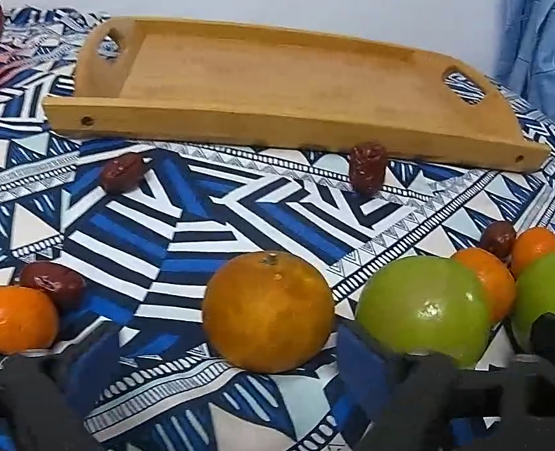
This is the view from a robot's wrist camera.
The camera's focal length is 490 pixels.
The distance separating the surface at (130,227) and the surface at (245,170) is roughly 8.7 cm.
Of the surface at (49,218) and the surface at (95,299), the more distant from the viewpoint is the surface at (49,218).
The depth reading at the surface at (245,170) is 30.1 cm.
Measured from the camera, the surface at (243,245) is 24.8 cm away.
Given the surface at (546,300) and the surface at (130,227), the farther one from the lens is the surface at (130,227).
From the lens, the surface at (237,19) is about 70.2 cm away.
